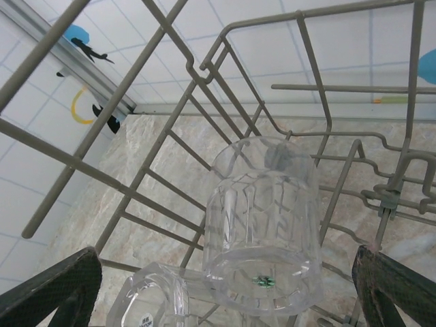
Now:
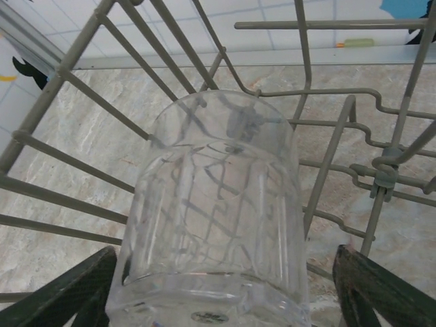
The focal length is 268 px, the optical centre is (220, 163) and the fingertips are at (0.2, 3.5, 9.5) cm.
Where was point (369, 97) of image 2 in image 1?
[377, 139]
